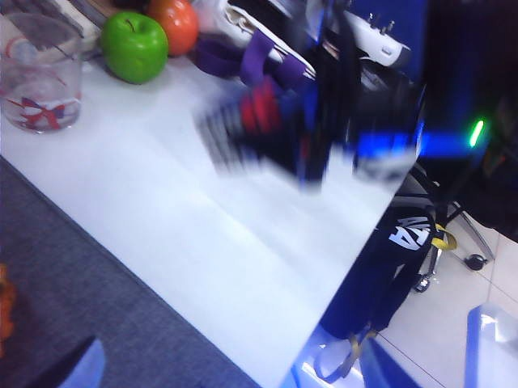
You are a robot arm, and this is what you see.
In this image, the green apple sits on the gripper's left.
